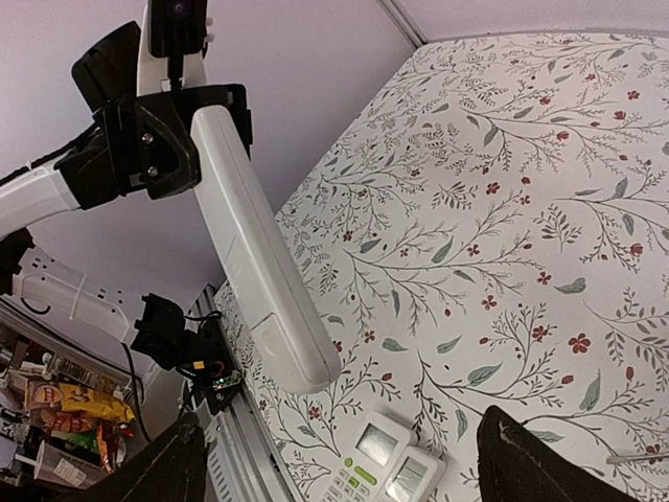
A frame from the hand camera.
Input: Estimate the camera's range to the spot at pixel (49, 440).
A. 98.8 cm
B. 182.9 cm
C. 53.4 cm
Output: C
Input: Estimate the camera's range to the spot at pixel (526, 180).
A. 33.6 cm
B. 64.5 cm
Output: A
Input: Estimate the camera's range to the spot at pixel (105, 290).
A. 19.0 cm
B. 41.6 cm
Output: B
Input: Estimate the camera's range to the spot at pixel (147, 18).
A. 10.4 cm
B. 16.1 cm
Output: B
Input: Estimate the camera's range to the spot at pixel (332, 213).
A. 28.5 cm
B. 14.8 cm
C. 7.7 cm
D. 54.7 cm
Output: D
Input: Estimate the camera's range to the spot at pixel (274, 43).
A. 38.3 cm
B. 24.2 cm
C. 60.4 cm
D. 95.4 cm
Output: C
